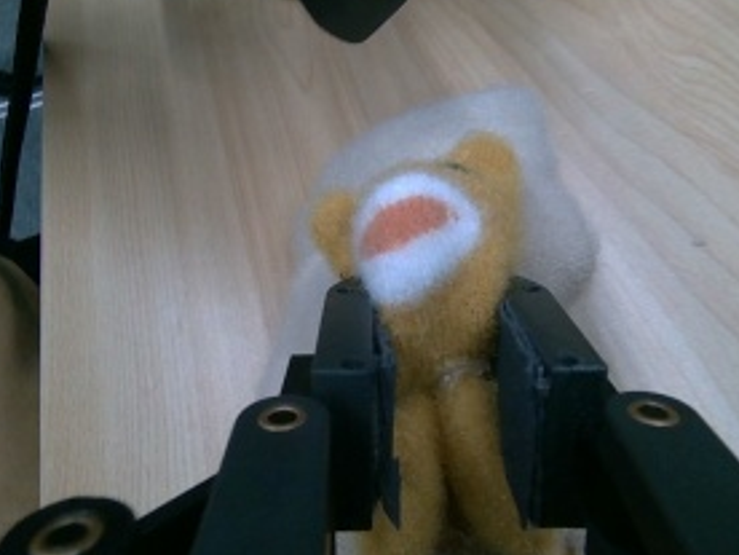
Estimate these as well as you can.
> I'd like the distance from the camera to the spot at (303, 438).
The distance between the lens and the spot at (303, 438) is 6.4 cm.
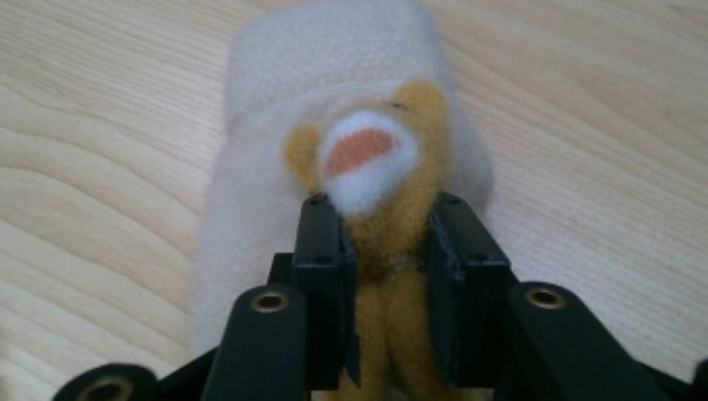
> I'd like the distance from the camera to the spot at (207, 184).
The distance between the lens and the spot at (207, 184) is 15.0 cm.
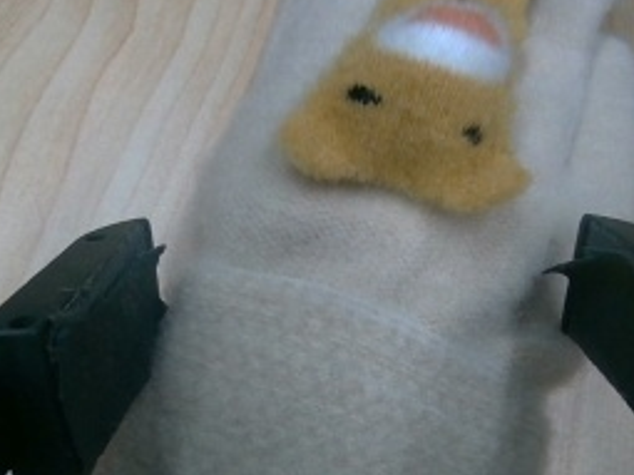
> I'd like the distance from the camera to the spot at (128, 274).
The distance between the lens and the spot at (128, 274) is 8.5 cm.
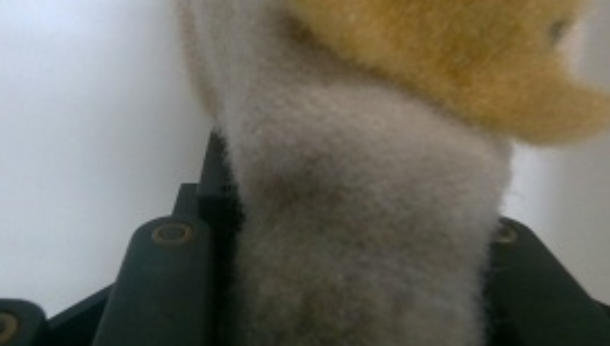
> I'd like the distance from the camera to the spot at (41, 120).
The distance between the lens and the spot at (41, 120) is 11.9 cm.
